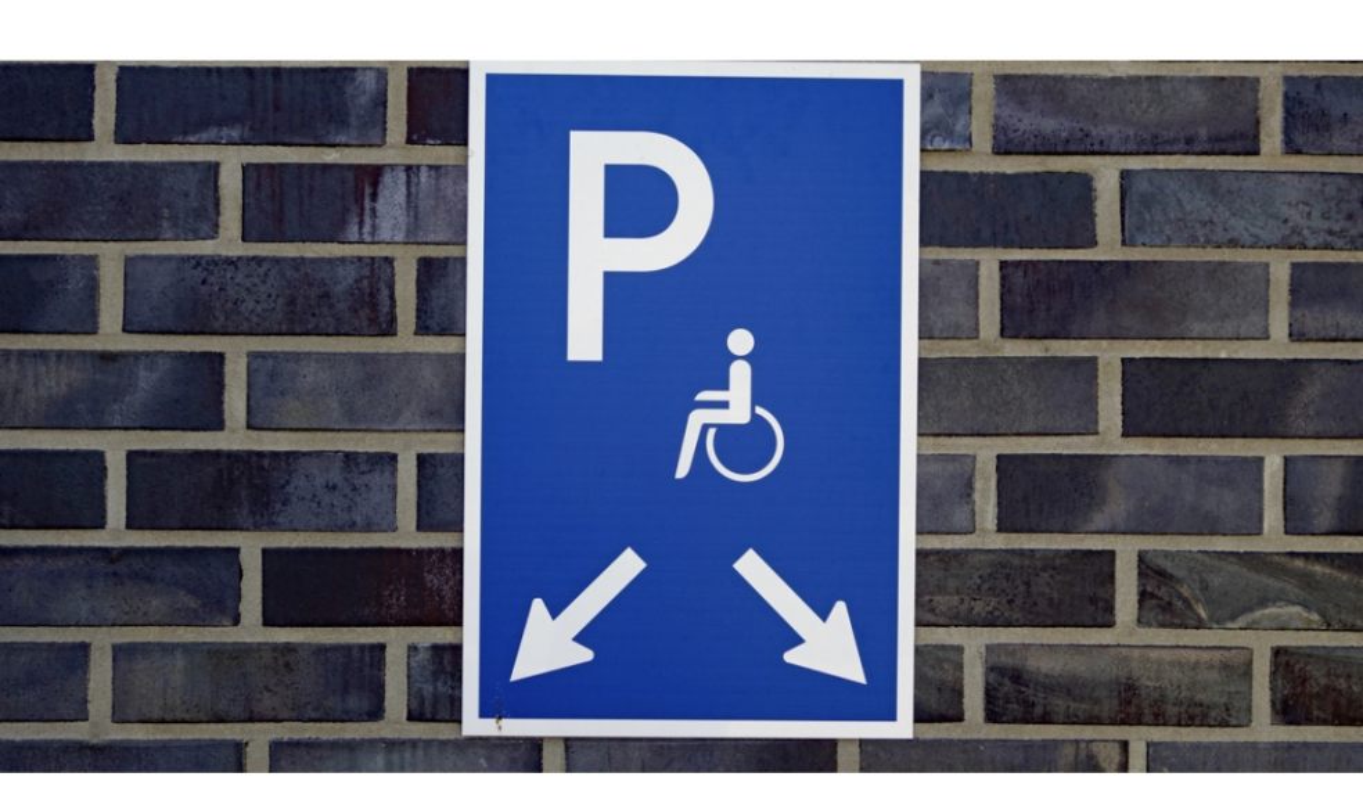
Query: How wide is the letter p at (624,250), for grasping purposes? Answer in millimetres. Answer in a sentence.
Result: A grasp on the letter p at (624,250) requires a jaw opening of about 120 millimetres.
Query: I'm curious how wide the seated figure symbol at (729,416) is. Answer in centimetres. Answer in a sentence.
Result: In reality, the seated figure symbol at (729,416) is 8.1 centimetres wide.
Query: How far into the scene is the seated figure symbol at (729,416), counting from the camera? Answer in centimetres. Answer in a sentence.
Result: The camera is separated from the seated figure symbol at (729,416) by 162.9 centimetres.
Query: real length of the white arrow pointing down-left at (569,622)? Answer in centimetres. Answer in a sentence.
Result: The longest measurement of the white arrow pointing down-left at (569,622) is around 15.9 centimetres.
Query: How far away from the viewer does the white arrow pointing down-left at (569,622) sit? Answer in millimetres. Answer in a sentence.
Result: The distance between the lens and the white arrow pointing down-left at (569,622) is 1635 millimetres.
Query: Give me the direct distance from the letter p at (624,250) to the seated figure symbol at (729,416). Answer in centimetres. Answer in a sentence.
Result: The distance from the letter p at (624,250) to the seated figure symbol at (729,416) is 17.6 centimetres.
